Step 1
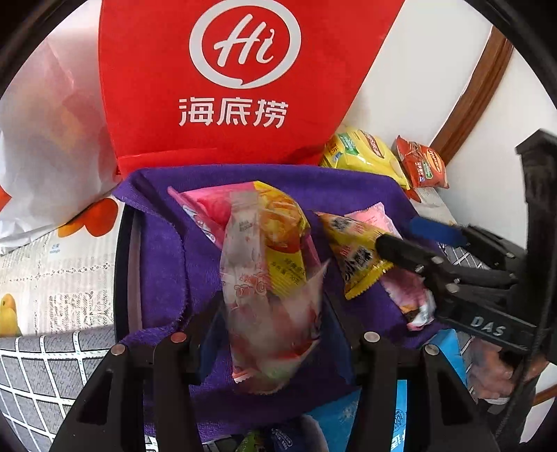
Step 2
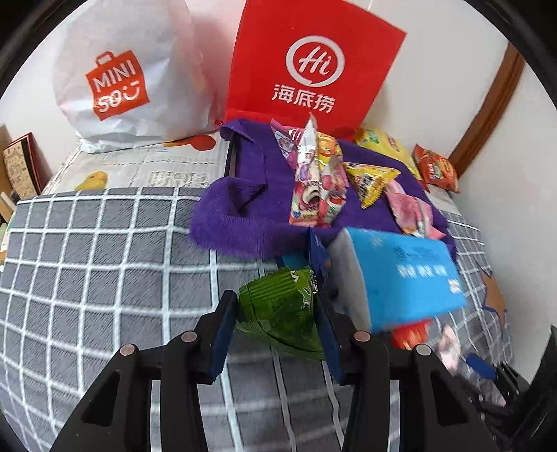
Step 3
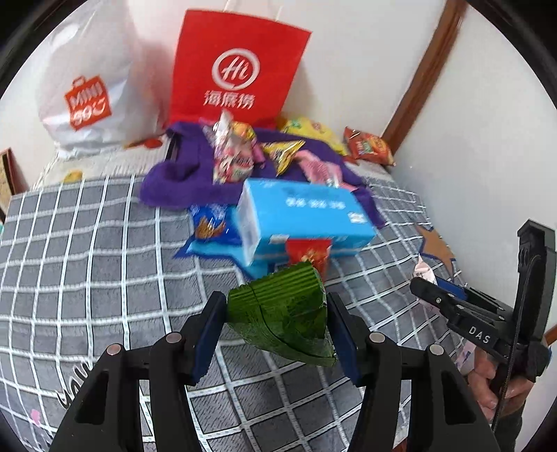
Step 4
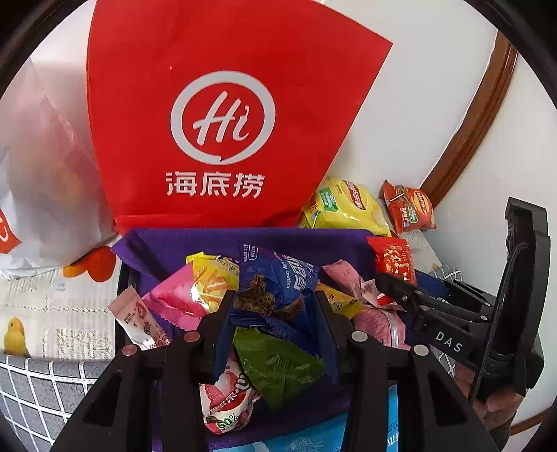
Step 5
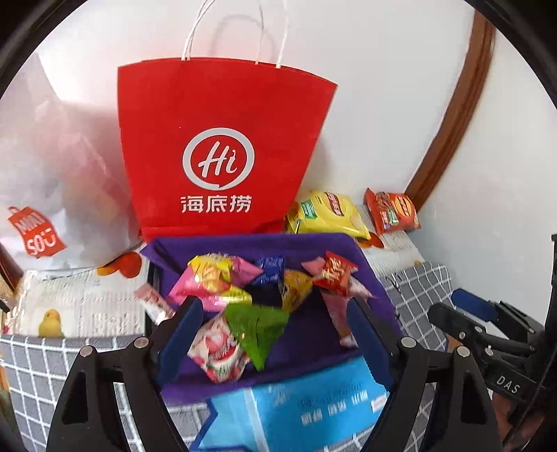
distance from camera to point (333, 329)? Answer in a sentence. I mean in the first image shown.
I'd estimate 9.1 centimeters.
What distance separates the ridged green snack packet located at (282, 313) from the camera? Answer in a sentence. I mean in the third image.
Its depth is about 10.0 centimeters.
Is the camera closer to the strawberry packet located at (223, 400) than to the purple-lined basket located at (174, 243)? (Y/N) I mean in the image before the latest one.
Y.
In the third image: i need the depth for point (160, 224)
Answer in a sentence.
The camera is 22.9 centimeters from point (160, 224).
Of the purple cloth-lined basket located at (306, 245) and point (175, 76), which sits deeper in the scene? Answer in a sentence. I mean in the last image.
My answer is the purple cloth-lined basket located at (306, 245).
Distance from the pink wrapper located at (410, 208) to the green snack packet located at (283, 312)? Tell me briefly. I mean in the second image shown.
Roughly 24.6 centimeters in a straight line.
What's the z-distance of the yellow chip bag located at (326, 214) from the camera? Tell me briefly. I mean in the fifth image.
About 39.3 centimeters from the camera.
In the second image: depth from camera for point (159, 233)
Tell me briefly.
17.9 centimeters from the camera.
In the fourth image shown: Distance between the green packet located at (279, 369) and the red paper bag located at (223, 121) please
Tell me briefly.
18.6 centimeters or so.
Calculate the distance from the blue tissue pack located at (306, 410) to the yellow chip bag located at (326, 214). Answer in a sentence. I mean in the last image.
It comes to 32.7 centimeters.
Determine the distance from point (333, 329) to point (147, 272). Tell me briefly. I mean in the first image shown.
Best guess: 13.8 centimeters.
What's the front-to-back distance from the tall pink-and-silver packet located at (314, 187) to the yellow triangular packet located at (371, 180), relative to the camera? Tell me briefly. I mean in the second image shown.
Around 5.1 centimeters, I think.
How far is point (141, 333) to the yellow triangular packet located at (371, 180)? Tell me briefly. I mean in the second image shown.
Best guess: 30.0 centimeters.
